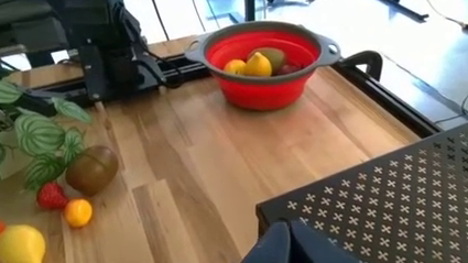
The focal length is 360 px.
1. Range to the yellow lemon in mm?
Roughly 367 millimeters
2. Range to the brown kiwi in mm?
Roughly 449 millimeters
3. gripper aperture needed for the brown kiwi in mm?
Roughly 68 millimeters
